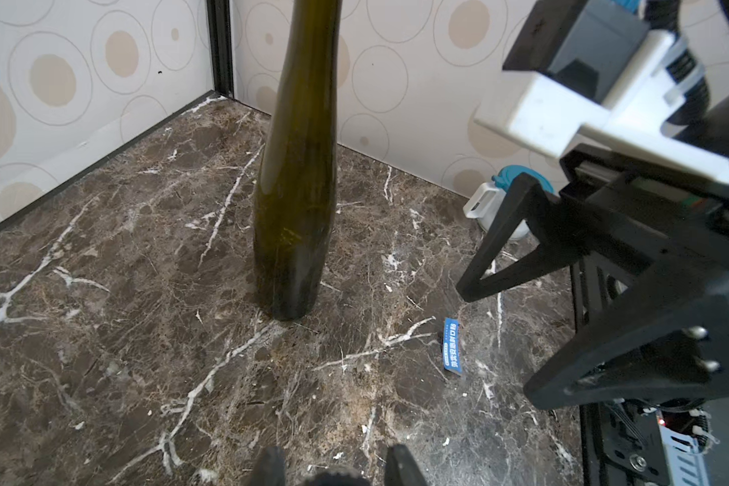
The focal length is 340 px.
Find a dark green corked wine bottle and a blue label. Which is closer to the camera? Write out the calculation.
Dark green corked wine bottle: at (295, 193), depth ≈ 26.7 cm
Blue label: at (452, 347), depth ≈ 40.7 cm
Depths: 26.7 < 40.7
Closer: dark green corked wine bottle
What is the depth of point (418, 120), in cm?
61.7
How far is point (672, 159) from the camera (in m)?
0.127
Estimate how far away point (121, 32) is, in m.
0.490
